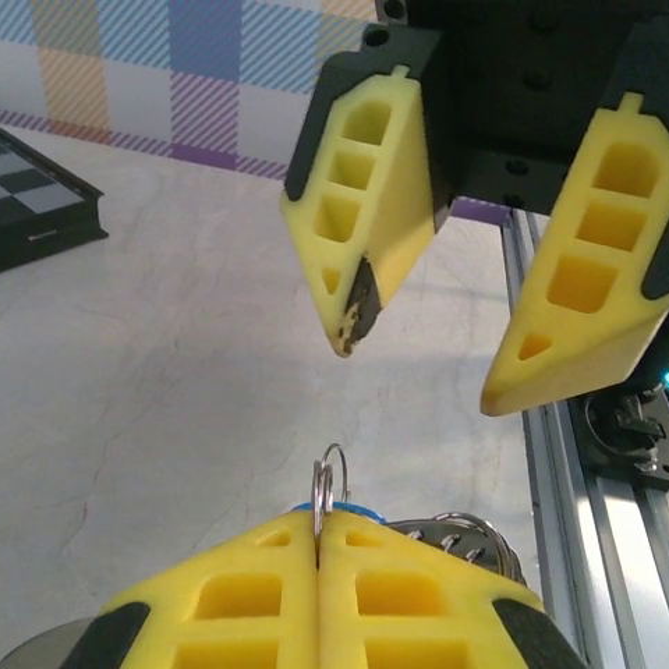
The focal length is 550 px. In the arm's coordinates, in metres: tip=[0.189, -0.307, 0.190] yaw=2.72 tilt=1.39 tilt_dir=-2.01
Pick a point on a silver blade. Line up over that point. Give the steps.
Silver blade: pixel (50, 648)
Where the gripper would land: below the image
Error right in the image: about -0.091 m
Error up in the image: about 0.047 m
Image right, in the arm's axes = (cos(yaw), sin(yaw)) = (cos(2.72), sin(2.72)) = (-0.912, 0.409)
Image up, in the arm's axes = (-sin(yaw), cos(yaw)) = (-0.409, -0.912)
Move = error right * image right + error up * image up = -0.091 * (-0.912, 0.409) + 0.047 * (-0.409, -0.912) = (0.064, -0.080) m
Target = tip + move = (0.189, -0.307) + (0.064, -0.080) = (0.253, -0.387) m
Distance to move = sqrt(0.064^2 + (-0.080)^2) = 0.102 m
Lined up to begin with (within 0.02 m)? 0.102 >= 0.02, so no
